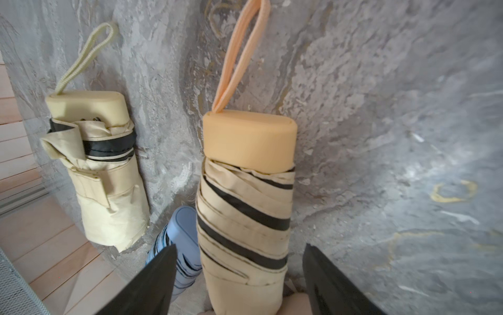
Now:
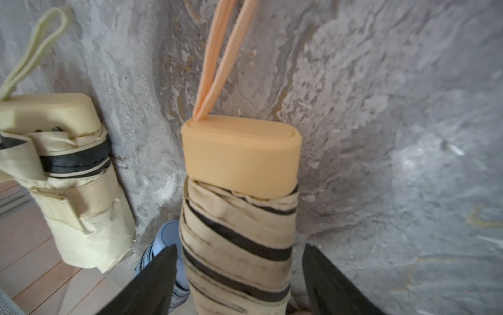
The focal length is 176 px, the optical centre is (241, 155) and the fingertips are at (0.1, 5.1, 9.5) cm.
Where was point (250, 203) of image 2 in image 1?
[255, 176]
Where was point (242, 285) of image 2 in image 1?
[246, 250]
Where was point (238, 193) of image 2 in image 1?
[245, 168]
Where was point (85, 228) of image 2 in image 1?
[110, 207]
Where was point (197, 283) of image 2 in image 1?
[208, 250]
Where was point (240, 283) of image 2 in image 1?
[244, 248]
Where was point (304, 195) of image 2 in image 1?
[301, 179]
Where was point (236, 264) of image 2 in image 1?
[242, 230]
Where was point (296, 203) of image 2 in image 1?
[292, 180]
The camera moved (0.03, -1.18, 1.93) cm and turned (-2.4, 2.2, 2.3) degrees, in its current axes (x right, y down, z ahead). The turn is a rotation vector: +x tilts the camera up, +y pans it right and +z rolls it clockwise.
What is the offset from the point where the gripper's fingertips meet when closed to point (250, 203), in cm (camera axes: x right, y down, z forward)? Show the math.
Match in image 1: (255, 176)
Lens distortion: small
Without the rotation = (255, 176) rotated by (2.4, -2.2, -2.3) degrees = (249, 168)
Disparity in y = 168 − 203 = -35 px
Pixels from centre = 168 − 155 = 13 px
Depth = (focal length × move down − pixels from centre × move ahead) ÷ disparity = (176 × (-1.18) − 13 × 1.93) ÷ (-35) = (-207.68 − 25.09) ÷ (-35) = -232.77 ÷ (-35) = 6.7 cm
Right of the camera = (x − centre x) × depth ÷ focal length = (250 − 241) × 6.7 ÷ 176 = 0.3 cm
Down from the camera = (y − centre y) × depth ÷ focal length = (203 − 155) × 6.7 ÷ 176 = 1.8 cm
From the fingertips = (right, down, depth) − fingertips = (0.3, 1.8, 6.7) − (0.1, 5.1, 9.5) = (0.2, -3.3, -2.8) cm
Between the fingers? no
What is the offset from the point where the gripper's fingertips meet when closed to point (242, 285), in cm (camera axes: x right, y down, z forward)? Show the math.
Match in image 1: (246, 250)
Lens distortion: small
Without the rotation = (246, 250) rotated by (2.4, -2.2, -2.3) degrees = (243, 240)
Disparity in y = 240 − 285 = -45 px
Pixels from centre = 240 − 155 = 85 px
Depth = (focal length × move down − pixels from centre × move ahead) ÷ disparity = (176 × (-1.18) − 85 × 1.93) ÷ (-45) = (-207.68 − 164.05) ÷ (-45) = -371.73 ÷ (-45) = 8.3 cm
Right of the camera ≈ 0.1 cm
Down from the camera ≈ 5.7 cm
From the fingertips = (right, down, depth) − fingertips = (0.1, 5.7, 8.3) − (0.1, 5.1, 9.5) = (0.0, 0.6, -1.2) cm
Between the fingers? yes
